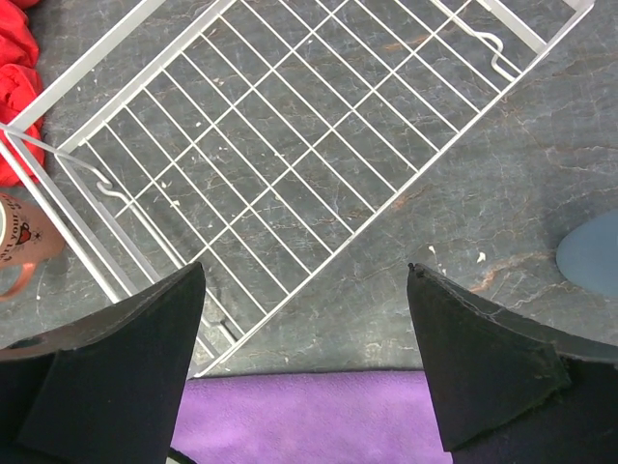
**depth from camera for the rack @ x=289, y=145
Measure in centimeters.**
39.7 centimeters

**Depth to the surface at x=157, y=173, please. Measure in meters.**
0.407 meters

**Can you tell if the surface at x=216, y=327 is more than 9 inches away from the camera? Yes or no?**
yes

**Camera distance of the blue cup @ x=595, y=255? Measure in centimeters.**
28.8 centimeters

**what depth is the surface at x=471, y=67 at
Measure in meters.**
0.381 meters

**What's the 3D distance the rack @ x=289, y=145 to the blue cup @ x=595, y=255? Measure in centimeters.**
28.7 centimeters

